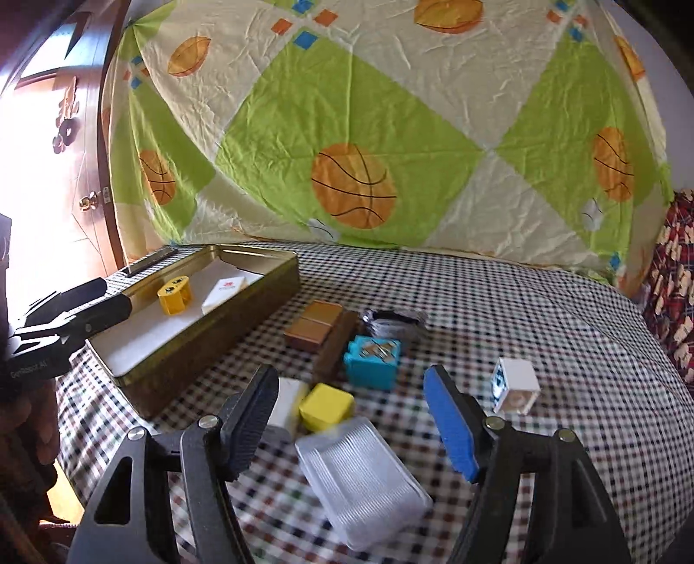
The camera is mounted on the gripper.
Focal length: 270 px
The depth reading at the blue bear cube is 0.20 m.
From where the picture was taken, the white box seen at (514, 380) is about 0.17 m away.
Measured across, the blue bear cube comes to 0.04 m.
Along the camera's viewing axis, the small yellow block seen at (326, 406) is 0.17 m out.
